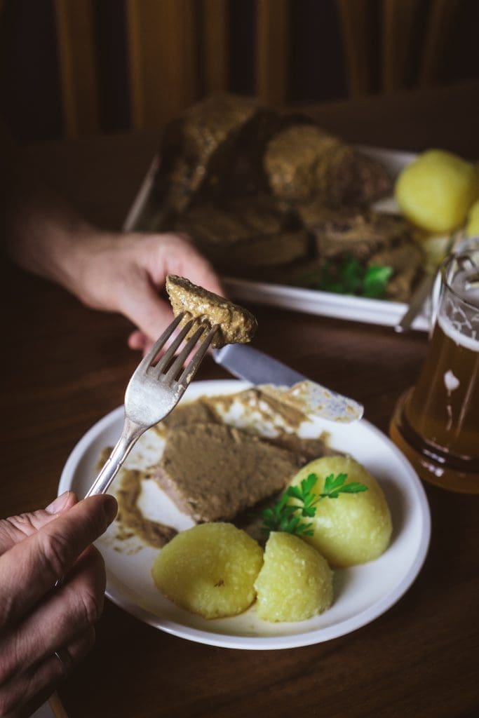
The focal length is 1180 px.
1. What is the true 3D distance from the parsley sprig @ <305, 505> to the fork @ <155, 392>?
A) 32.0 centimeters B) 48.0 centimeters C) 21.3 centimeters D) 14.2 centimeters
D
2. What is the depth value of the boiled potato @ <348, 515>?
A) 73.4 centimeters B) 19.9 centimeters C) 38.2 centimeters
A
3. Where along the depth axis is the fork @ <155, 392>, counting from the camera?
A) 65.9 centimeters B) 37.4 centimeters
A
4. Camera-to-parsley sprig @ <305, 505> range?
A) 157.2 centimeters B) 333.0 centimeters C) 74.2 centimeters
C
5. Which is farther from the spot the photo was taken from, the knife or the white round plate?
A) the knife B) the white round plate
A
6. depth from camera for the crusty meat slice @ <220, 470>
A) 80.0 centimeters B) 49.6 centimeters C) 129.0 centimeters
A
